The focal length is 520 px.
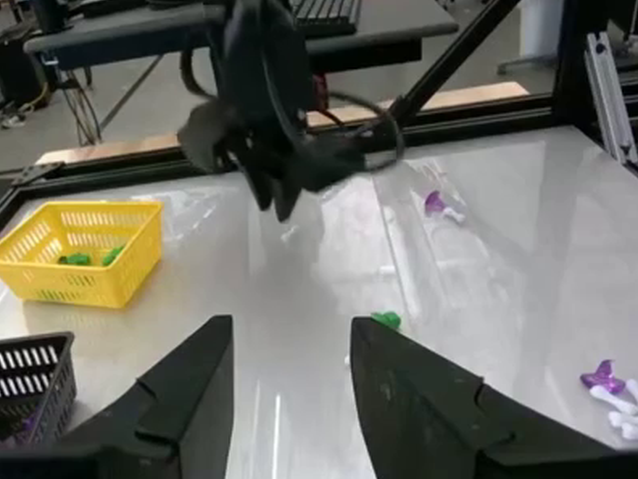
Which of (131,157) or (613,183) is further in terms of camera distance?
(131,157)

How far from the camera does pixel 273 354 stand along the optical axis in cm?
39.9

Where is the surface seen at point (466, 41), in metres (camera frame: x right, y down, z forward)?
(0.164, -0.225, 0.623)

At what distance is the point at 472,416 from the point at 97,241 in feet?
1.77

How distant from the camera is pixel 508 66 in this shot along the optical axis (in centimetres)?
328.0

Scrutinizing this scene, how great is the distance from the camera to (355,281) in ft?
1.52

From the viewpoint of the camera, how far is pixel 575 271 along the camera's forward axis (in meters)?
0.45

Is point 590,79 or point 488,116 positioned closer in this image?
point 590,79

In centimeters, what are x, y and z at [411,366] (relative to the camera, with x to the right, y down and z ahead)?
(1.4, 2.0, 8.3)

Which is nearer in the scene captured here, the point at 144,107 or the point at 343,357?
the point at 343,357

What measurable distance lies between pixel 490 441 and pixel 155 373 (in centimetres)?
4.6

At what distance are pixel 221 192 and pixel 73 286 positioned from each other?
0.756ft

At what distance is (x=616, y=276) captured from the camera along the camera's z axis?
43.7cm

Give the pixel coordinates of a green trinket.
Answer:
(385,320)

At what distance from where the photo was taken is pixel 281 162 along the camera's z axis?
426mm

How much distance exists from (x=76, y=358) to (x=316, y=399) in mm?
207

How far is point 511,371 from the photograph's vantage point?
367mm

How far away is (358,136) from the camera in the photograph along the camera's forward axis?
2.199ft
